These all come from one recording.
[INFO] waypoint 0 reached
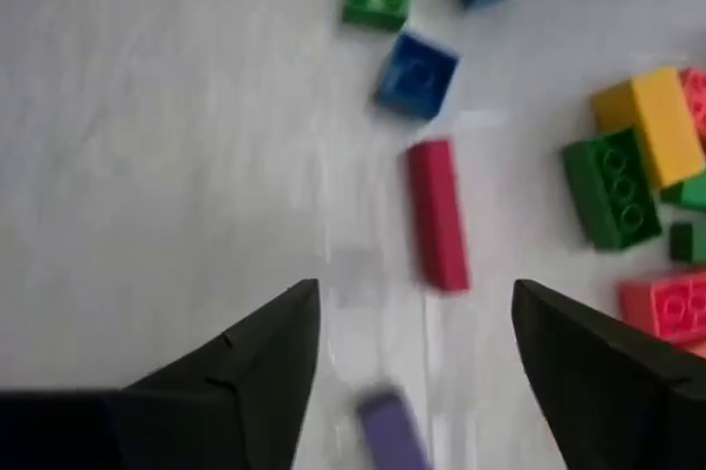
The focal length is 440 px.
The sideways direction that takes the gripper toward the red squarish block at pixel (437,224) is right.
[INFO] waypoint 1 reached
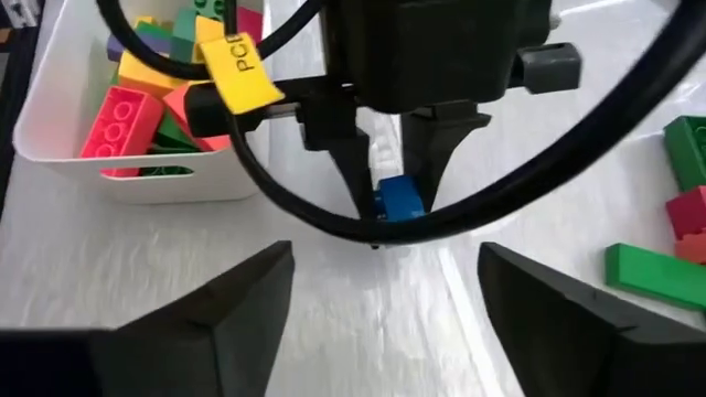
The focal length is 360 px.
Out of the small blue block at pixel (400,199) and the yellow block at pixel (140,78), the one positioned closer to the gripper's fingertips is the small blue block.
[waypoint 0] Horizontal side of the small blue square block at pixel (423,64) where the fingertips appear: left
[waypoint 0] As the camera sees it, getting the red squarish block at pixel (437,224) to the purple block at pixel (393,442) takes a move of 21 mm left, 107 mm down and 0 mm back.
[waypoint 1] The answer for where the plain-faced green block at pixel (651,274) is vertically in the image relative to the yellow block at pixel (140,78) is down.
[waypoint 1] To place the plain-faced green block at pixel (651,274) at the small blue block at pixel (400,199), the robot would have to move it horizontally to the left in the image.
